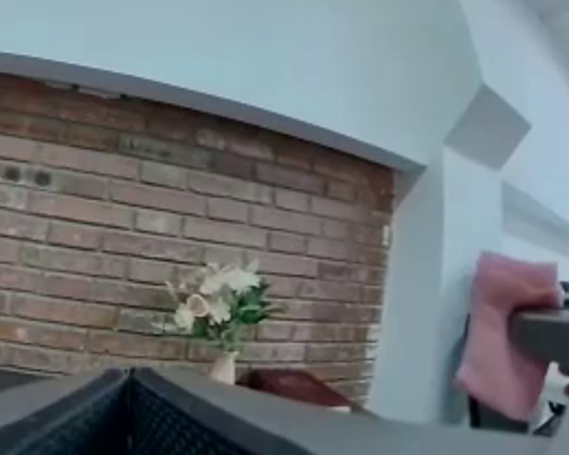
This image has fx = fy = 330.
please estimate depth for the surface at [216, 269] about 66.0 cm
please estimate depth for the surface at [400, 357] about 108.1 cm
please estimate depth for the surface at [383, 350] about 114.4 cm
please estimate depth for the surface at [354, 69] about 93.4 cm
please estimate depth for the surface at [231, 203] about 84.5 cm
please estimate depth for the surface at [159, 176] about 73.3 cm
